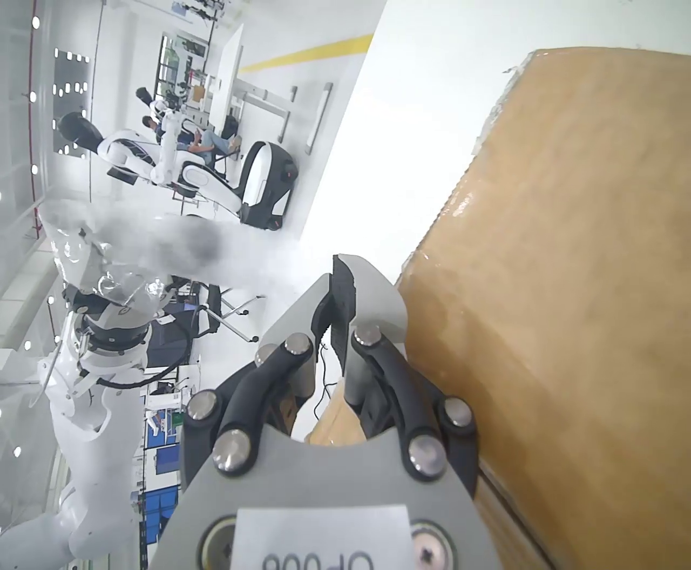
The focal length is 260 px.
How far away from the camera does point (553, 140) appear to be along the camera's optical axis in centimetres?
6.2

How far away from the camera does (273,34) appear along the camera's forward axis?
2.890 m

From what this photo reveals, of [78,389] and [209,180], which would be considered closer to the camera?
[78,389]

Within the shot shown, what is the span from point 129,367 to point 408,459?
332 millimetres

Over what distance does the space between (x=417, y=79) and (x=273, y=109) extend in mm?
2140

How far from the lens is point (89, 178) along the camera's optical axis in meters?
5.697

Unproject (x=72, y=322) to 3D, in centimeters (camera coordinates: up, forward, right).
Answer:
(-5.0, 24.1, -26.3)

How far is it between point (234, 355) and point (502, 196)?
3356 mm

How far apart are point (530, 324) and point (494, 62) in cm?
30.1

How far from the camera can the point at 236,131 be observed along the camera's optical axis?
3633mm

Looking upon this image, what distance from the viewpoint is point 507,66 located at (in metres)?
0.227

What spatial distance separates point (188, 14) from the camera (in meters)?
4.665

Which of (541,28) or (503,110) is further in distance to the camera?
(541,28)

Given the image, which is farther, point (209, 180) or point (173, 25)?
point (173, 25)

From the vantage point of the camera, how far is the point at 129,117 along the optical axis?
204.30 inches

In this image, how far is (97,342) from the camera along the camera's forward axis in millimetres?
238

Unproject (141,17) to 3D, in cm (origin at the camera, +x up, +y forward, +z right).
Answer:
(495.0, 445.7, -377.9)

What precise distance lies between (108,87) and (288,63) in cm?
512.7

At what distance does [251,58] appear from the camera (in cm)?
343.5

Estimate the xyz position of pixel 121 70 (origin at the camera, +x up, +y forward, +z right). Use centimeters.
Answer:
(406.6, 476.7, -434.1)

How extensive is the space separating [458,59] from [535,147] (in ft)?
0.997

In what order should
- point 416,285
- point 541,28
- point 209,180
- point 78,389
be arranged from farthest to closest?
point 209,180, point 78,389, point 541,28, point 416,285

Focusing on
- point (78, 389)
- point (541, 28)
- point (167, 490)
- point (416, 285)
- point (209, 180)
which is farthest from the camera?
point (167, 490)
